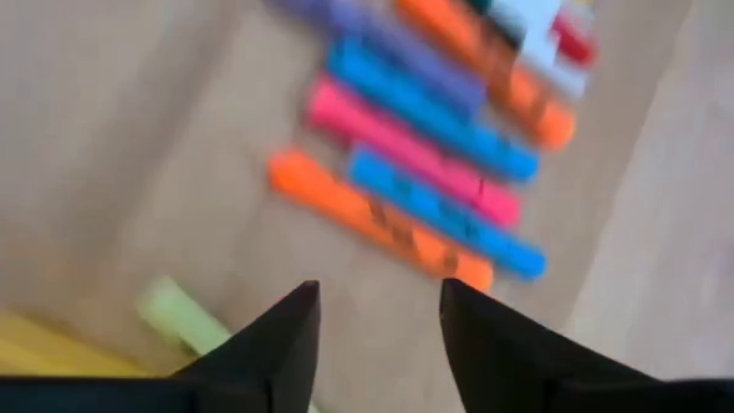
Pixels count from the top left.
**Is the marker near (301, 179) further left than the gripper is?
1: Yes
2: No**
1

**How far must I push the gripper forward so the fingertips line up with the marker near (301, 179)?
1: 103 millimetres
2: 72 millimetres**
2

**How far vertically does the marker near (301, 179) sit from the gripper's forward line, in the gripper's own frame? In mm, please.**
Up: 14 millimetres.

